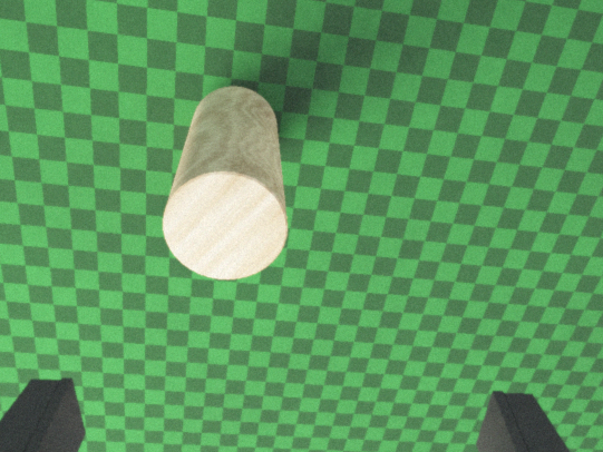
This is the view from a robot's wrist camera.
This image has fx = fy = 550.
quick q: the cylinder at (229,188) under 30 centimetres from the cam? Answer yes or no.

yes

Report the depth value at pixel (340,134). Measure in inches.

9 inches, roughly.

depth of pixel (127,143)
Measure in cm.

It's 23 centimetres away.

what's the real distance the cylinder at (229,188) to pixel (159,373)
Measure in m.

roughly 0.18 metres

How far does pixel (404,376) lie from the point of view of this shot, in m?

It's 0.30 metres away.

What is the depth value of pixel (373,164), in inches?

That's 9 inches.

